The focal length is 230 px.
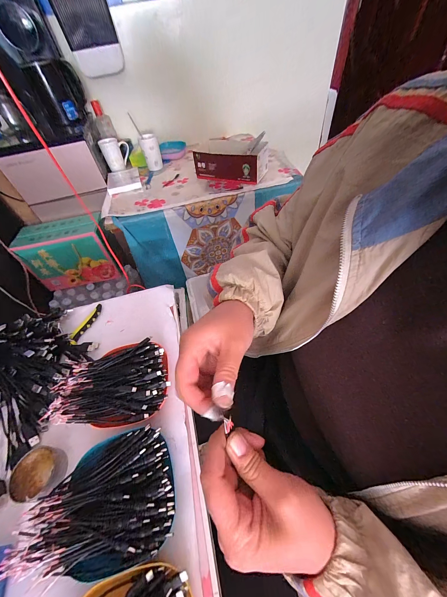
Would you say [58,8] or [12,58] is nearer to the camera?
[58,8]

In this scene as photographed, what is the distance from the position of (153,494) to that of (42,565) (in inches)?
4.92

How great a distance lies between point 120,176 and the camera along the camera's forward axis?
2.975 feet

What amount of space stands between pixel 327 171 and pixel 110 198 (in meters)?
0.839

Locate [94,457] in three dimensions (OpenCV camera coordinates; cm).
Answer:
(-18.0, 22.2, 31.6)

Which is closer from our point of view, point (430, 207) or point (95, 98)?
point (430, 207)

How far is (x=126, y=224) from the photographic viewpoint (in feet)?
2.458

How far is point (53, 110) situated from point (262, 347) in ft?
3.617

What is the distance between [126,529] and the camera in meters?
0.253

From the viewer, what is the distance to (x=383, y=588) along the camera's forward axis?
14.6 centimetres

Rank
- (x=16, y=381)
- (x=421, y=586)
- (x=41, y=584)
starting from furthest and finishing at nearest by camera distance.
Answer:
(x=16, y=381) > (x=41, y=584) > (x=421, y=586)

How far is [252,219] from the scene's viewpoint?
390 mm

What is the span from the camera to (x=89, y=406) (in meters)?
0.350

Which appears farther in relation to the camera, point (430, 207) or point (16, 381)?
point (16, 381)

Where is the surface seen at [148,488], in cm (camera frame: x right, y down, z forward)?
(-9.2, 23.1, 27.5)

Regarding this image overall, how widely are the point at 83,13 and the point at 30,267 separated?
823 millimetres

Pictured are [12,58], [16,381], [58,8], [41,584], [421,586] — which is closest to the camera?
[421,586]

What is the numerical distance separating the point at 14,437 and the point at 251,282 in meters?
0.457

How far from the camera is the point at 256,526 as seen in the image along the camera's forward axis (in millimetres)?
153

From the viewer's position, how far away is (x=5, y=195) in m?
0.813

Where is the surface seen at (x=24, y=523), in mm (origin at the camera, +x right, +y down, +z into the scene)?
(-232, 262, 264)

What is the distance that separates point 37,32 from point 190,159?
0.573m

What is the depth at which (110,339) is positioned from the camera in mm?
476
